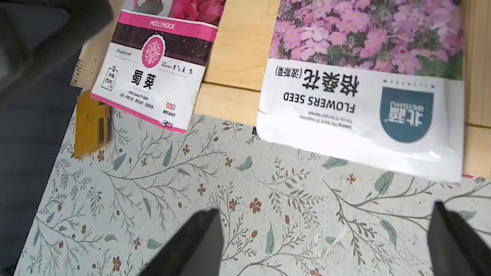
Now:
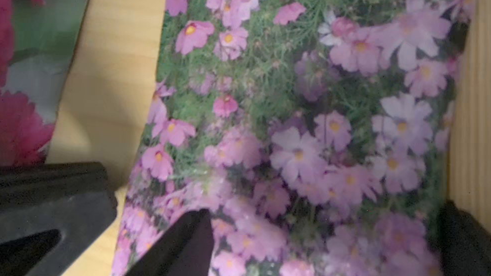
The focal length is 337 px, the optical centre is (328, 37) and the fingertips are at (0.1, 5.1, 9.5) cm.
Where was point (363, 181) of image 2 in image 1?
out of view
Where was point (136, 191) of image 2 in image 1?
[283, 13]
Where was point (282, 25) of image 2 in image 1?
out of view
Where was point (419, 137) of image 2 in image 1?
out of view
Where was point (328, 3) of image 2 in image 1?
out of view
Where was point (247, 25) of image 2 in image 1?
out of view
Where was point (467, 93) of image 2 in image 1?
out of view
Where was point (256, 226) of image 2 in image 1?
[352, 15]
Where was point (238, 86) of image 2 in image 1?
out of view
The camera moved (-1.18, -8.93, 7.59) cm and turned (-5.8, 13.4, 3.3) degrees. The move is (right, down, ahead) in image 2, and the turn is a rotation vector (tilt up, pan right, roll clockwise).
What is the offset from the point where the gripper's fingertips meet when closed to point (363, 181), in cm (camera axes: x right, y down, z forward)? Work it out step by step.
In image 1: out of view, so can't triangulate
Estimated depth ≈ 9.7 cm
Right of the camera ≈ 1.0 cm
Down from the camera ≈ 3.9 cm
From the fingertips = (right, down, depth) - fingertips = (1.0, 3.9, 9.7) - (0.1, 5.1, 9.5) = (0.9, -1.2, 0.2) cm
Between the fingers? maybe
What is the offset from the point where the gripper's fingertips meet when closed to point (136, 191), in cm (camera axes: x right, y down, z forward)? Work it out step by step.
In image 1: (283, 13)
Lens distortion: small
Corrected for the turn = (283, 13) rotated by (5.8, -13.4, -3.3) degrees = (195, -19)
Disparity in y = -19 - 191 = -210 px
Pixels from centre = -19 - 37 = -56 px
Depth = (focal length × move down - pixels from centre × move ahead) / disparity = (337 × (-8.93) - (-56) × 7.59) / (-210) = (-3009.41 - (-425.04)) / (-210) = -2584.37 / (-210) = 12.3 cm
Right of the camera ≈ -7.0 cm
Down from the camera ≈ 5.3 cm
From the fingertips = (right, down, depth) - fingertips = (-7.0, 5.3, 12.3) - (0.1, 5.1, 9.5) = (-7.1, 0.2, 2.8) cm
Between the fingers? no
